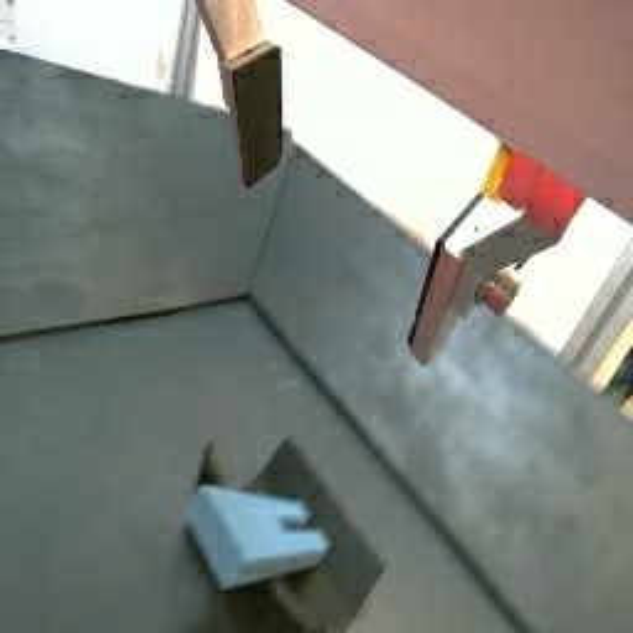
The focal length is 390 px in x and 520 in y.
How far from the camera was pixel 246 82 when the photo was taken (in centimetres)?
13.3

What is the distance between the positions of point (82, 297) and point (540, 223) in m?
0.427

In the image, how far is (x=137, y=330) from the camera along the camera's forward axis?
0.435 meters

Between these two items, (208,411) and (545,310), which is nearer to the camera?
(208,411)

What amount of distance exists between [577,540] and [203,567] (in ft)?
1.160

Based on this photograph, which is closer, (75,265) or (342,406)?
(75,265)

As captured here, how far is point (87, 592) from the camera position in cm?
25.1

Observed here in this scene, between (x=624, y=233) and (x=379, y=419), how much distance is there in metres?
0.342

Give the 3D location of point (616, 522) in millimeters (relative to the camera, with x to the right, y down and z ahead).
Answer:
(300, 149, 375)

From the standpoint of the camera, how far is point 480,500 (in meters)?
0.406

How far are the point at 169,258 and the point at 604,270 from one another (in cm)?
54.2

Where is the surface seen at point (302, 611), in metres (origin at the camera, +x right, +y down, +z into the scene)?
(-0.004, 0.130, 0.228)

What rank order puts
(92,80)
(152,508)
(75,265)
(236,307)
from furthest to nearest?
(236,307) → (92,80) → (75,265) → (152,508)

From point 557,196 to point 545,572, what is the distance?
1.313 ft

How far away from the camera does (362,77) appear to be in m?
0.669

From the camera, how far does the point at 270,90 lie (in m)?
0.143

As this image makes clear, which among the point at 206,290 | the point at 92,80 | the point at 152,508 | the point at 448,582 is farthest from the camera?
the point at 206,290

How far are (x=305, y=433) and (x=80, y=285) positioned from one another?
265 millimetres

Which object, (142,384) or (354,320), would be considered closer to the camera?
(142,384)

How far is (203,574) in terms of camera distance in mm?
287

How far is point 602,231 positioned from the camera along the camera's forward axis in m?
0.479

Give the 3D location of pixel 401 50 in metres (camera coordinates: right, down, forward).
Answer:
(0.017, -0.038, 0.072)

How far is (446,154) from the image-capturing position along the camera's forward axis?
1.968 ft
